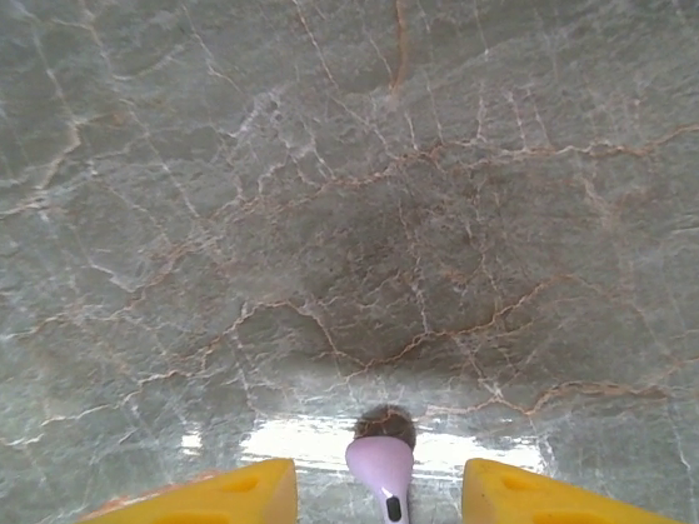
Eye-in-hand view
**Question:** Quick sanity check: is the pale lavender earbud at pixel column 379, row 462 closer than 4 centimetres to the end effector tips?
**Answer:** yes

